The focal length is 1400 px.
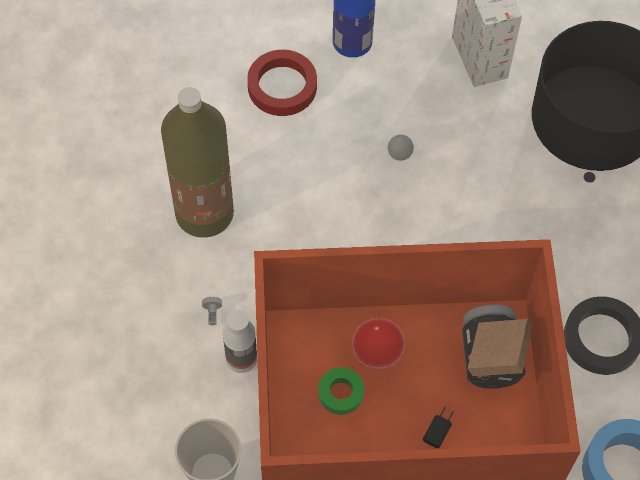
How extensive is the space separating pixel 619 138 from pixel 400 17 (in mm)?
432

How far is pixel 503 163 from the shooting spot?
2.145 meters

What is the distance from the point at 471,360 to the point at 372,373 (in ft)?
0.549

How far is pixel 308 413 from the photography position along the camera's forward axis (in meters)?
1.951

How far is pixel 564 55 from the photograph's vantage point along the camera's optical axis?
218.0 centimetres

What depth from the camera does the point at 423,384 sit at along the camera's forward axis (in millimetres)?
1972

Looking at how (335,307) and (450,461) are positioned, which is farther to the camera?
(335,307)

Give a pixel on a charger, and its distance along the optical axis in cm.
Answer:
(437,430), 192.4 cm

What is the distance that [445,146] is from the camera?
2.158 m

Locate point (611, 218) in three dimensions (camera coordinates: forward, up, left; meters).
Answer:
(2.102, 0.032, -0.437)

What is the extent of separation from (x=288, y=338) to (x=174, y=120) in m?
0.364

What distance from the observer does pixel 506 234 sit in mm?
2088

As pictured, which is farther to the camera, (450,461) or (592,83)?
(592,83)

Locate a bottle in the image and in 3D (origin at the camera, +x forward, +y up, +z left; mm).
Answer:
[198, 165], at (1896, 101, 164)

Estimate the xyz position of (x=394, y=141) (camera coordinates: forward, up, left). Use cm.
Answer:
(211.8, 14.9, -11.2)

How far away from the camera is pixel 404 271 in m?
1.931

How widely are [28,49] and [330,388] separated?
751 millimetres

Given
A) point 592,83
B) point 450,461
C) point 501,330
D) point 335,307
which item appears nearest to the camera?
point 450,461

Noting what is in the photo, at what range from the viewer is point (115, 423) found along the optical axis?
194.4 cm
